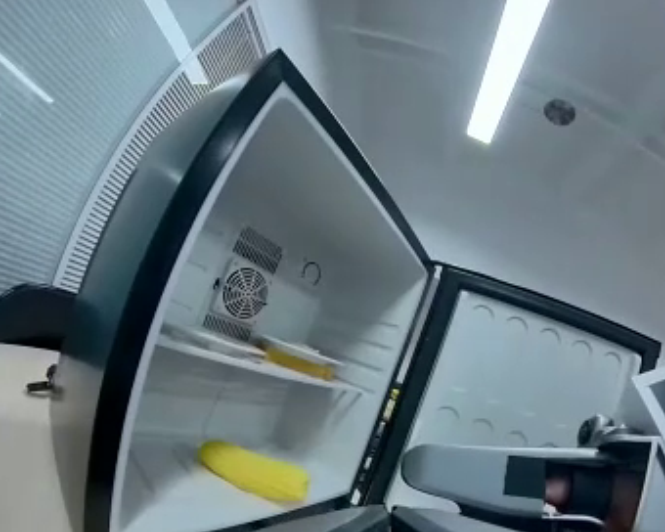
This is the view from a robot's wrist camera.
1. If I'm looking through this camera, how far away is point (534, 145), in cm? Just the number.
252.0
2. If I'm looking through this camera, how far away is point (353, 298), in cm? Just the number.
56.0
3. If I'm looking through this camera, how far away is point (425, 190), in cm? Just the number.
316.6
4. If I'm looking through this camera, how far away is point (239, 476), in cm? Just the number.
30.3
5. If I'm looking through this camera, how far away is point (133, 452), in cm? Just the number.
29.2
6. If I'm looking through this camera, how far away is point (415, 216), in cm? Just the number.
312.3
